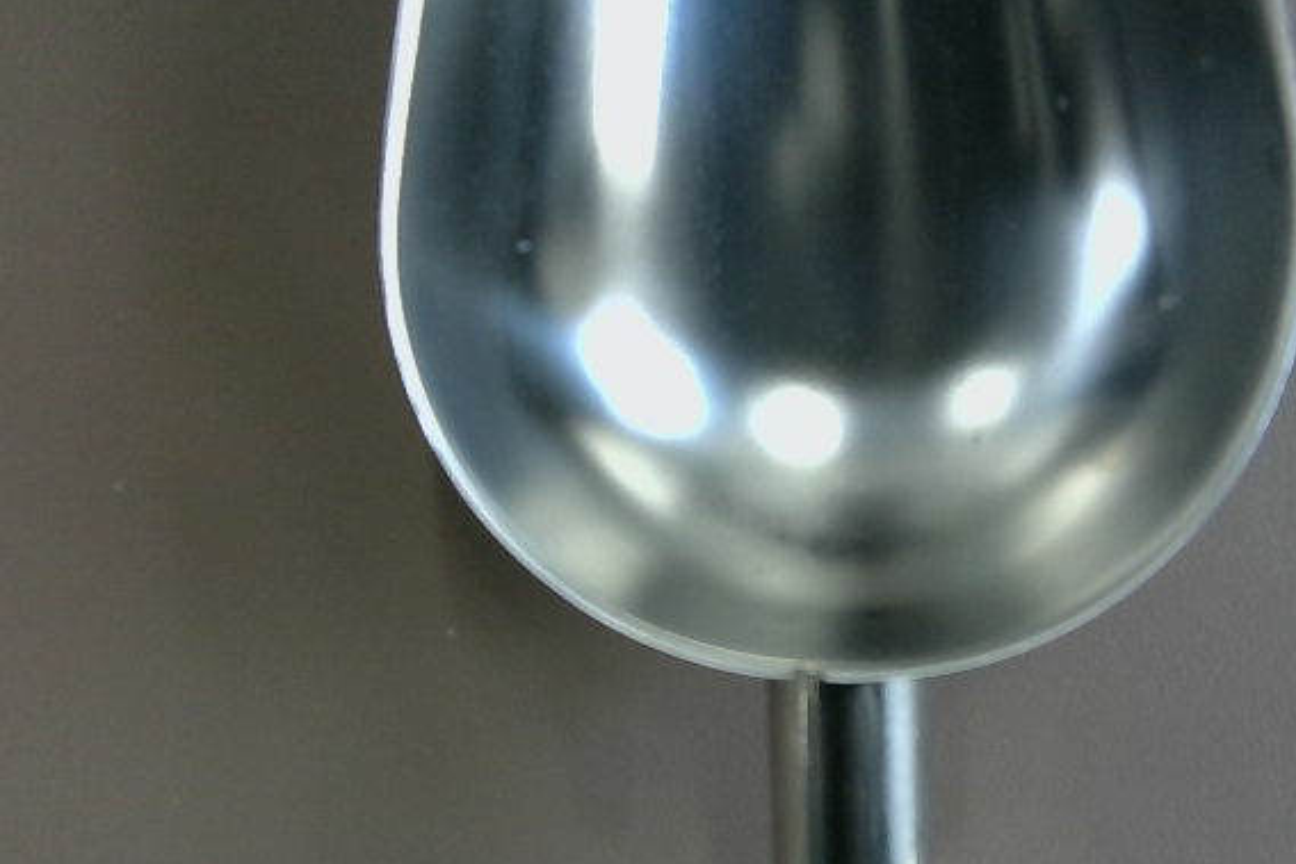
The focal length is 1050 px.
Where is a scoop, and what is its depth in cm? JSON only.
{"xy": [849, 251], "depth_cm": 13.5}
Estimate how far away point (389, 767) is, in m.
0.170
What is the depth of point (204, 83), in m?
0.150
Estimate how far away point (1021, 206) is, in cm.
12.8
